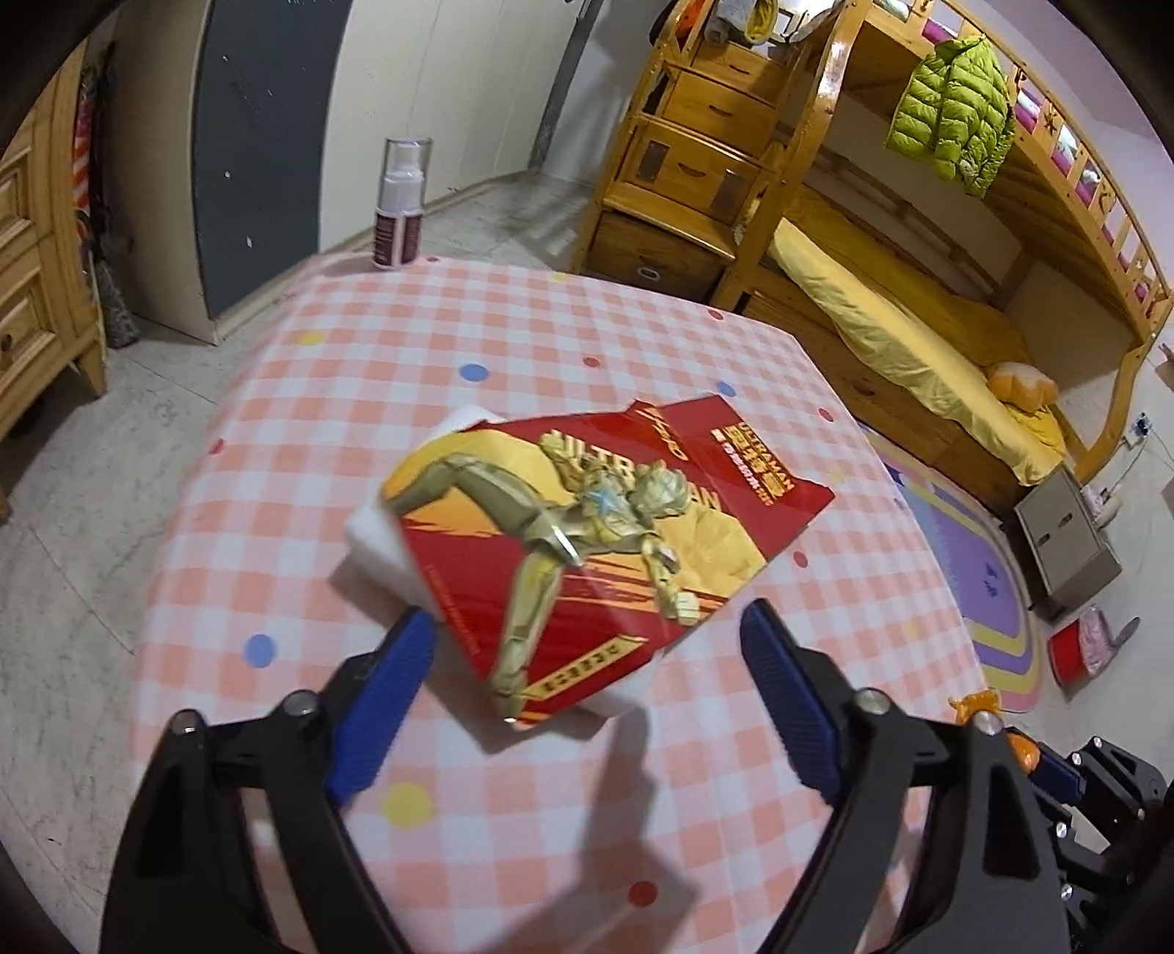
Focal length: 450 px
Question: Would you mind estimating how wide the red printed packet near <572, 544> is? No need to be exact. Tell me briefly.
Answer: Probably around 80 millimeters.

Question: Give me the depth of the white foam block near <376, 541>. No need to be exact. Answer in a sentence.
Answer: I'd estimate 117 millimeters.

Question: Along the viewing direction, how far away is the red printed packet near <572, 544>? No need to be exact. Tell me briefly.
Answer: 123 millimeters from the camera.

